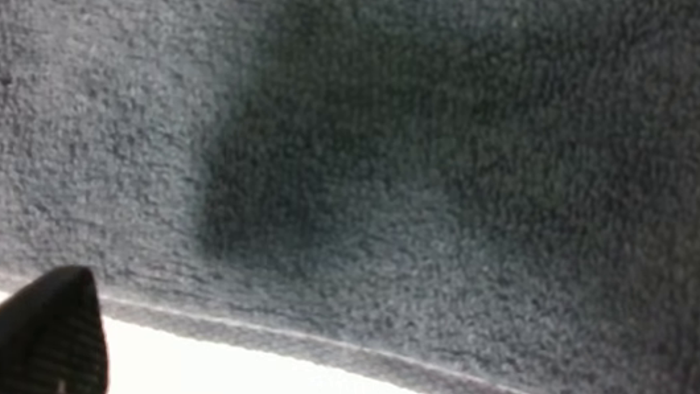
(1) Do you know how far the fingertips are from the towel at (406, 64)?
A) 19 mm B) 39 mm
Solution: B
